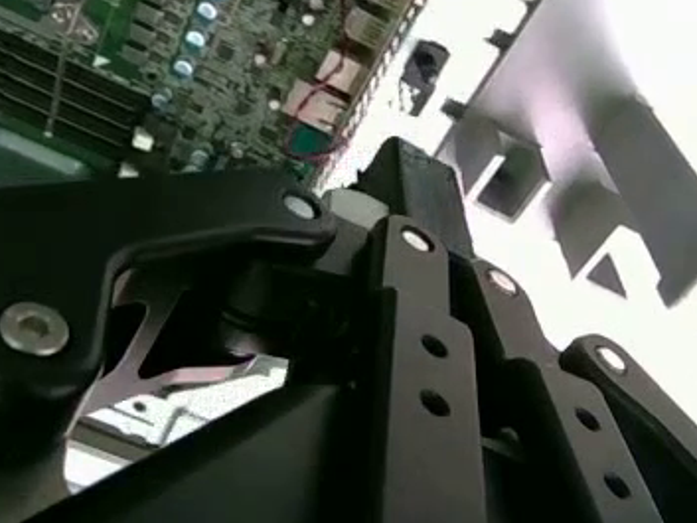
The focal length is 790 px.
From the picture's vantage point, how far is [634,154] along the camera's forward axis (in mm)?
343

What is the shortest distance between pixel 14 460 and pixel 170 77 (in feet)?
0.99

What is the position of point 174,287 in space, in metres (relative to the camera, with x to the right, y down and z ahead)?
(-0.022, 0.003, 0.100)

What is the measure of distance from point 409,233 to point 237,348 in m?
0.03

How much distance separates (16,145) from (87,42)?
65 millimetres

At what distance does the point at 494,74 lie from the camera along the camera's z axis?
363mm

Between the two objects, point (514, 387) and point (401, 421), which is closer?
point (401, 421)

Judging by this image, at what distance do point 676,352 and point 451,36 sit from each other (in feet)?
1.09

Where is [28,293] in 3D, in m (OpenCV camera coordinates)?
(-0.032, 0.003, 0.078)

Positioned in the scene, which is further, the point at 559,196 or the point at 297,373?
the point at 559,196

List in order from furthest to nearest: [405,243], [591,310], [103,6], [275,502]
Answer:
[591,310]
[103,6]
[405,243]
[275,502]

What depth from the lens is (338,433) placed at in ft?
0.28

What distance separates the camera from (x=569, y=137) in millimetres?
378

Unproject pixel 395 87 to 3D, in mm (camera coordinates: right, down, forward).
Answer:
(12, -44, 197)

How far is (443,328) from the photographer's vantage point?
0.10 m

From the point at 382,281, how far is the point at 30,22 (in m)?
0.30

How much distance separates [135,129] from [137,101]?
13 millimetres

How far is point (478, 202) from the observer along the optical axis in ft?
1.17

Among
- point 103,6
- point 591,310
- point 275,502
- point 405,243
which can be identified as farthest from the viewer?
point 591,310

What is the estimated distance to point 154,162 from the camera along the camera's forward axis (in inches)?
14.73

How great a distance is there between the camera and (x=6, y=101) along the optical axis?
362 mm

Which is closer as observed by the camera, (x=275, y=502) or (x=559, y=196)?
(x=275, y=502)

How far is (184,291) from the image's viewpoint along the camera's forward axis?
0.10 meters
